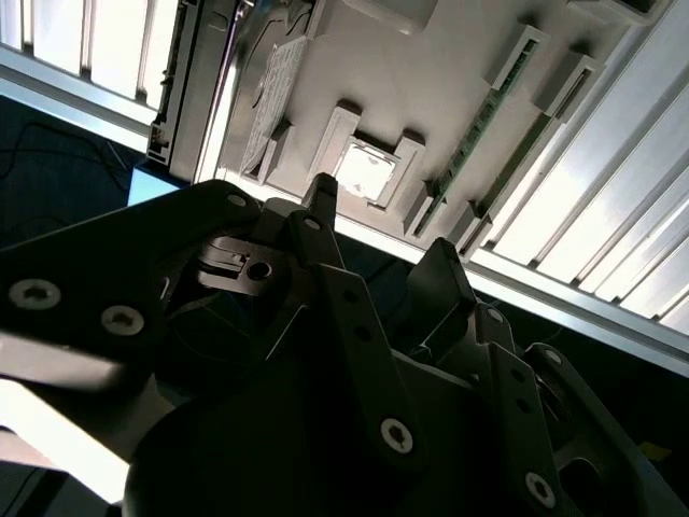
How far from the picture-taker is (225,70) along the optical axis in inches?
5.35

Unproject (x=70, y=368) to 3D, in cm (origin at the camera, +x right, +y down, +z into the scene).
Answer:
(-3.9, 1.6, 6.0)

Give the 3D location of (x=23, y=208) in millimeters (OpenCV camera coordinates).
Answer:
(-975, -146, 1285)

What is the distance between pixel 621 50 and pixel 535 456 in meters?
0.273

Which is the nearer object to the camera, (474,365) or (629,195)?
(474,365)

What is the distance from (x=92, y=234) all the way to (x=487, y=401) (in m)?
0.083

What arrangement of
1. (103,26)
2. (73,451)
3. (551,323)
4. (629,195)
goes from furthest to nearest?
(551,323), (629,195), (103,26), (73,451)

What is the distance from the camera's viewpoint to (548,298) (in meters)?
0.356

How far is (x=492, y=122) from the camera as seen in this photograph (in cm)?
27.5

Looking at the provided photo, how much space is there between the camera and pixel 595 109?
271mm

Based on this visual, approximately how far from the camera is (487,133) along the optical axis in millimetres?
278

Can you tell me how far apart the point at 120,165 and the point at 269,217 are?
1262mm

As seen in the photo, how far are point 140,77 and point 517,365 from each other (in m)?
0.301

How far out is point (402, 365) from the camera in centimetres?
8.8

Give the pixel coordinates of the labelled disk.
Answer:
(275, 101)

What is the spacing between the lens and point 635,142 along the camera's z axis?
0.917 feet

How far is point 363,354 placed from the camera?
0.075m

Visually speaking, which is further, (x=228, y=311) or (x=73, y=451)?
(x=228, y=311)
